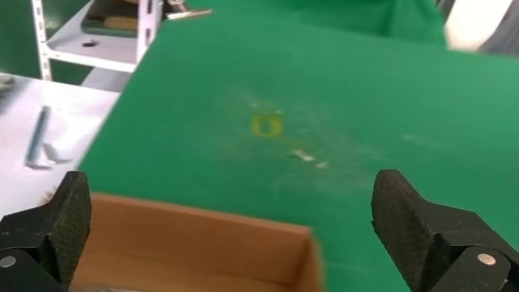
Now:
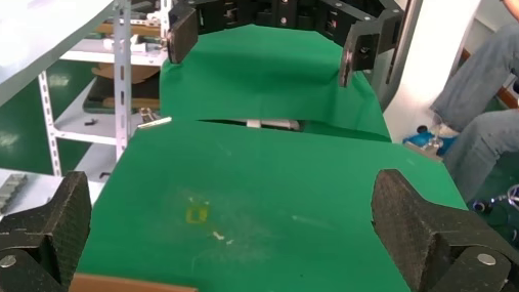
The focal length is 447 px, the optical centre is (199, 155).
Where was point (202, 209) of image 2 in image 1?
[273, 119]
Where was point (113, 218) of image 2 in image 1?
[147, 129]
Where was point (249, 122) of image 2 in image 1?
hidden
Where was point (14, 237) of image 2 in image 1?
on the gripper
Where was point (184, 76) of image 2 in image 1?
out of view
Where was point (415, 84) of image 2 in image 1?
[470, 15]
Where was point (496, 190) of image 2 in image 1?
out of view
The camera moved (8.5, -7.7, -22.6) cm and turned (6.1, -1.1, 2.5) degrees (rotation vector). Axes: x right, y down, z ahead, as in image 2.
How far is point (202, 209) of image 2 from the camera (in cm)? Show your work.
In image 1: (273, 119)
Lens distortion: small
Corrected for the turn = (273, 119) rotated by (-6.1, 1.1, -2.5) degrees = (281, 163)
Parallax in x = 281 − 202 = 79 px
Pixels from centre = 281 − 199 = 82 px
Depth = (focal length × move right − pixels from centre × move ahead) ÷ parallax = (447 × 8.5 − 82 × (-22.6)) ÷ 79 = (3799.5 − (-1853.2)) ÷ 79 = 5652.7 ÷ 79 = 71.6 cm
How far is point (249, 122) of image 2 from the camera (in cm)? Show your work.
In image 1: hidden, so can't triangulate
Depth by eye ≈ 150.8 cm
